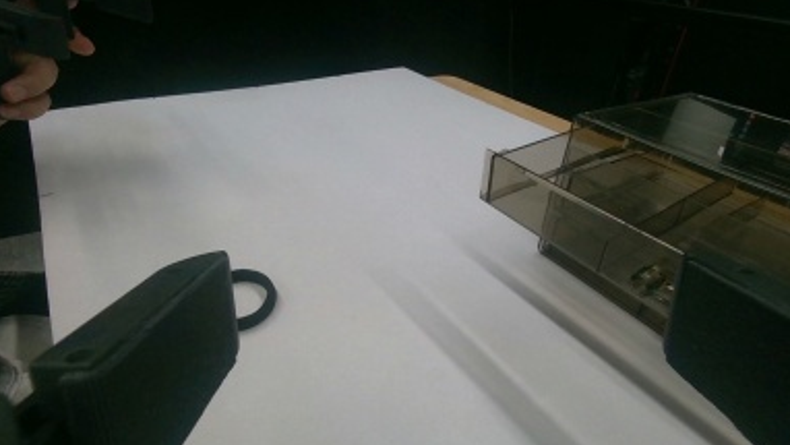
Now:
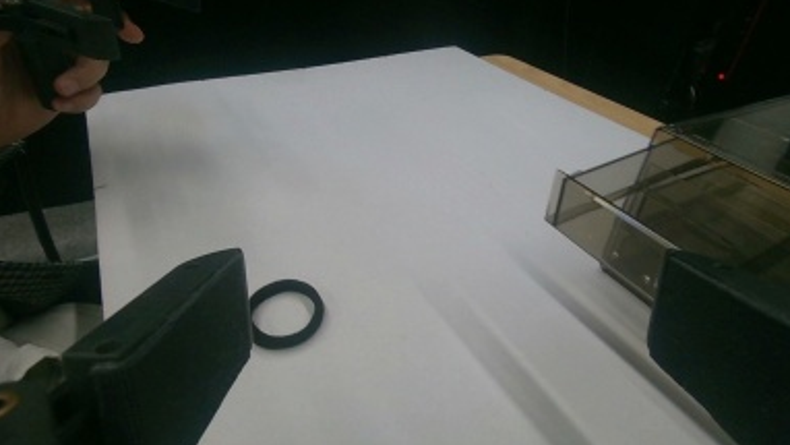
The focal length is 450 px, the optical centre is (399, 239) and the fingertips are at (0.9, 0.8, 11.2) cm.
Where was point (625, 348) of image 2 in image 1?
[568, 322]
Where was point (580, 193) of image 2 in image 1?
[510, 170]
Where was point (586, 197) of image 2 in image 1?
[517, 173]
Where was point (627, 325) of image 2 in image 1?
[567, 301]
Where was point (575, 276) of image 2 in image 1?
[516, 258]
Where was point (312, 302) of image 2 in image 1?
[264, 289]
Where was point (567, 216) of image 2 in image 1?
[500, 193]
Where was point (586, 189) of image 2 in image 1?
[516, 165]
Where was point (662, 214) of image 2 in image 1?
[589, 194]
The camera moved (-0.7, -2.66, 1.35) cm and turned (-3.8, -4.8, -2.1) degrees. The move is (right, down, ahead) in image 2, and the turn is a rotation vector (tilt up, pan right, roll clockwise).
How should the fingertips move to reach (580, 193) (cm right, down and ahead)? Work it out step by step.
In image 1: (510, 170)
Lens distortion: small
Without the rotation = (510, 170) rotated by (3.8, 4.8, 2.1) degrees = (556, 142)
Disparity in y = 142 − 193 = -51 px
Pixels from centre = 142 − 239 = -97 px
Depth = (focal length × move down − pixels from centre × move ahead) / disparity = (450 × (-2.66) − (-97) × 1.35) / (-51) = (-1197 − (-130.95)) / (-51) = -1066.05 / (-51) = 20.9 cm
Right of the camera = (x − centre x) × depth / focal length = (580 − 399) × 20.9 / 450 = 8.4 cm
Down from the camera = (y − centre y) × depth / focal length = (193 − 239) × 20.9 / 450 = -2.1 cm
Offset = (right, down, depth) − fingertips = (8.4, -2.1, 20.9) − (0.9, 0.8, 11.2) = (7.5, -2.9, 9.7) cm
Is that point where the fingertips would close? no
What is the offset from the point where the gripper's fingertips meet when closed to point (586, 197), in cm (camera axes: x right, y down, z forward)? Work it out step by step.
In image 1: (517, 173)
Lens distortion: small
Without the rotation = (517, 173) rotated by (3.8, 4.8, 2.1) degrees = (563, 145)
Disparity in y = 145 − 197 = -52 px
Pixels from centre = 145 − 239 = -94 px
Depth = (focal length × move down − pixels from centre × move ahead) / disparity = (450 × (-2.66) − (-94) × 1.35) / (-52) = (-1197 − (-126.9)) / (-52) = -1070.1 / (-52) = 20.6 cm
Right of the camera = (x − centre x) × depth / focal length = (586 − 399) × 20.6 / 450 = 8.6 cm
Down from the camera = (y − centre y) × depth / focal length = (197 − 239) × 20.6 / 450 = -1.9 cm
Offset = (right, down, depth) − fingertips = (8.6, -1.9, 20.6) − (0.9, 0.8, 11.2) = (7.7, -2.7, 9.4) cm
Is that point where the fingertips would close? no
